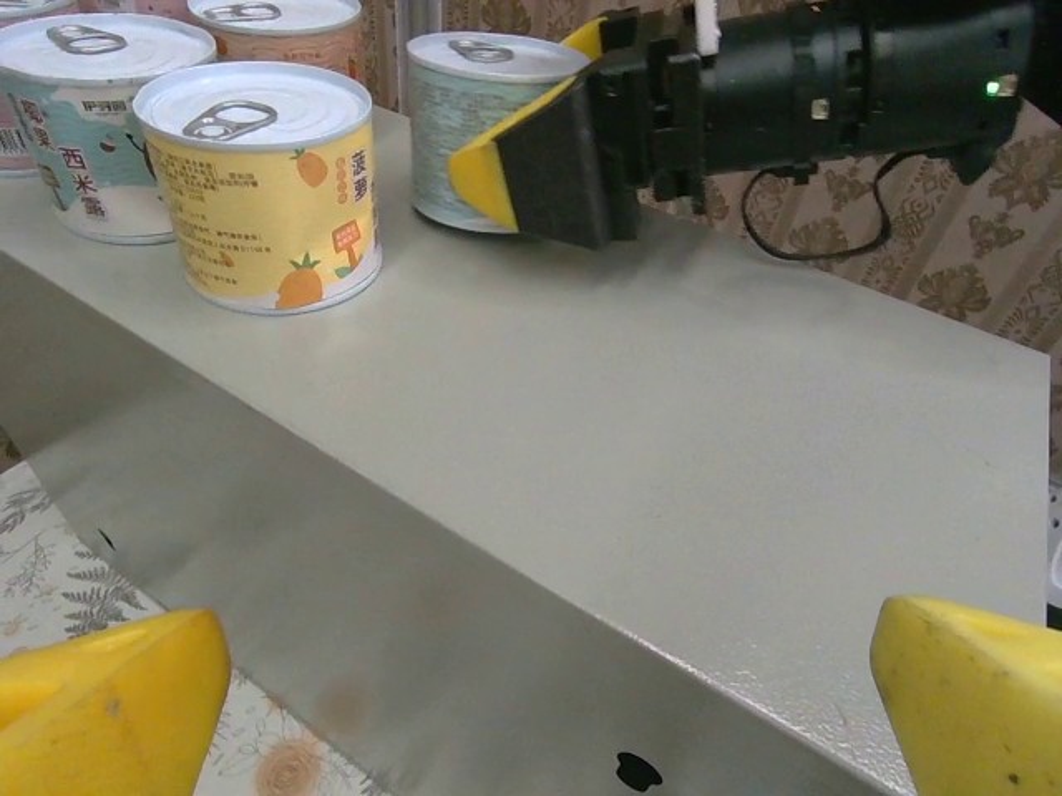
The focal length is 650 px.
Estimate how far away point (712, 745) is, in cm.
16.3
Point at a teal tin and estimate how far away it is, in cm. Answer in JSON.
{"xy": [470, 78], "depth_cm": 24.1}
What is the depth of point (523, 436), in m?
0.201
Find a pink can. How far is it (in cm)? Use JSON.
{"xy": [296, 32], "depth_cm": 27.2}
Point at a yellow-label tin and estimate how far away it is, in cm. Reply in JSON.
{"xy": [259, 145], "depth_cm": 19.2}
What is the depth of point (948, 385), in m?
0.240
